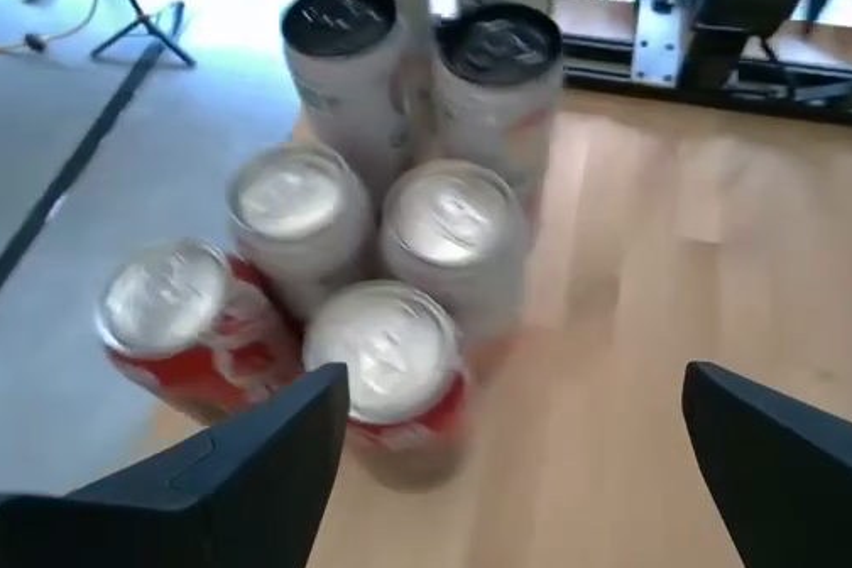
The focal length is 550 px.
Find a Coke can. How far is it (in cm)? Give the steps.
Pixel: (196, 340)
Edges: (122, 373), (260, 292)
Apparent size = √((260 - 122)² + (373 - 292)²) = 160 px
Real size ≈ 6.0 cm
Depth = focal length · real size / apparent size = 550 · 6.0 / 160 = 20.6 cm
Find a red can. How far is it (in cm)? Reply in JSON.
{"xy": [381, 328], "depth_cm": 20.5}
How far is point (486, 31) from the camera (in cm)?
23.6
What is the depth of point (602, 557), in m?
0.403
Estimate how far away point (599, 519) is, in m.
0.416
